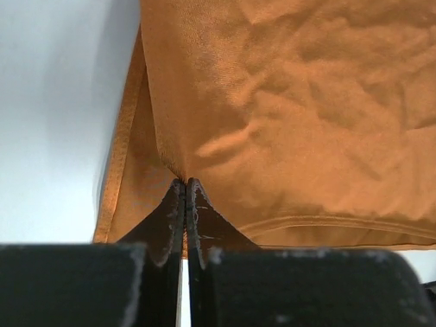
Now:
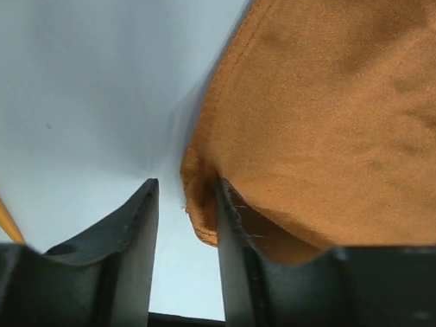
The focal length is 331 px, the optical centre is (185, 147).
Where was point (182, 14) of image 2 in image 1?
[52, 124]
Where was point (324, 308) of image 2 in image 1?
on the gripper
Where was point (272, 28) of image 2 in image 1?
[120, 121]
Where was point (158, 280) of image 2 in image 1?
hidden
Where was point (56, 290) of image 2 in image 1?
on the gripper
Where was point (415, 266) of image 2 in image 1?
on the gripper
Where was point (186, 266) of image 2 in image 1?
hidden
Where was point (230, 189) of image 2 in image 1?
on the gripper
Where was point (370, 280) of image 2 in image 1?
on the gripper
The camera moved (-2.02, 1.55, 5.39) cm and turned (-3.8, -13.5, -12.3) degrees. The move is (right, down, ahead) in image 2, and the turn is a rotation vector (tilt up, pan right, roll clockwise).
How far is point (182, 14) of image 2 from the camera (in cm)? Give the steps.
In image 1: (52, 124)
Lens distortion: small
With the camera's turn undone = (52, 124) rotated by (3.8, 13.5, 12.3) degrees = (145, 86)
Parallax in y = 86 - 14 = 72 px
Pixels from centre = 86 - 147 = -61 px
Depth = (focal length × move down - pixels from centre × move ahead) / parallax = (331 × 1.55 - (-61) × 5.39) / 72 = (513.05 - (-328.79)) / 72 = 841.84 / 72 = 11.7 cm
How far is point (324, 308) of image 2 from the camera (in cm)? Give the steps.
In image 1: it moves with the camera, so can't triangulate
Depth ≈ 4.3 cm
